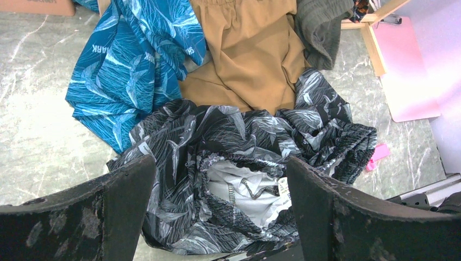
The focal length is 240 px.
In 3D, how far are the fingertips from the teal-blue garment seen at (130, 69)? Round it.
Straight-line range from the fingertips to the teal-blue garment seen at (130, 69): 0.21 m.
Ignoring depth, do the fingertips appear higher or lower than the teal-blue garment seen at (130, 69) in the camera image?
The fingertips are lower in the camera image.
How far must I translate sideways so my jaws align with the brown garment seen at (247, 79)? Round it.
Lining my fingers up with the brown garment seen at (247, 79) takes a sideways move of 0.03 m right.
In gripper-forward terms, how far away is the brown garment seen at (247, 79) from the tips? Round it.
Depth-wise, along the approach, the brown garment seen at (247, 79) lies in front of the fingers by 0.23 m.
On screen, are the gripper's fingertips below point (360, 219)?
No.
